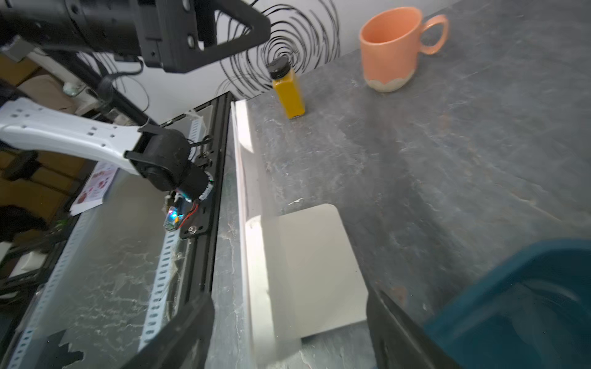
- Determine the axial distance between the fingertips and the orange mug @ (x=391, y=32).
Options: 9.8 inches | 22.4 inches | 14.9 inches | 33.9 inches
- 14.9 inches
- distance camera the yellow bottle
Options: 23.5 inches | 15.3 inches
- 15.3 inches
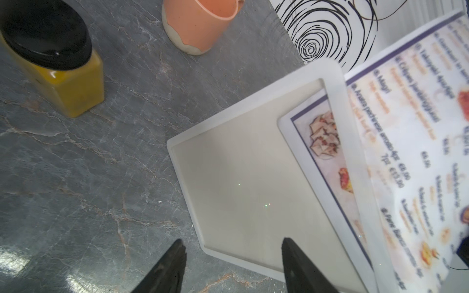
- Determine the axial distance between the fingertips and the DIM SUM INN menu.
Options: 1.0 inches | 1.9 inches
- 1.9 inches
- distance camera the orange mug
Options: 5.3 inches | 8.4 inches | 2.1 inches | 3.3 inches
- 8.4 inches
